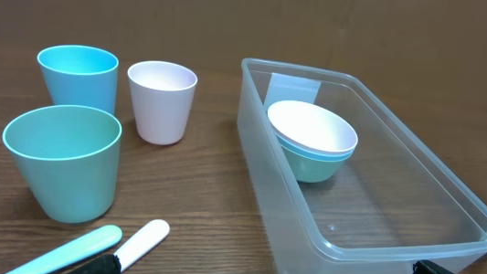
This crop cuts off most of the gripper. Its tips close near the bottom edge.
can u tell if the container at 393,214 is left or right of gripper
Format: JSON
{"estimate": "right"}

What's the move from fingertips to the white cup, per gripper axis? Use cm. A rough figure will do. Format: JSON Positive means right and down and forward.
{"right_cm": -13, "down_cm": 0, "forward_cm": 31}

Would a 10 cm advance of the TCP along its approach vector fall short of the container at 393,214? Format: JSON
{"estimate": true}

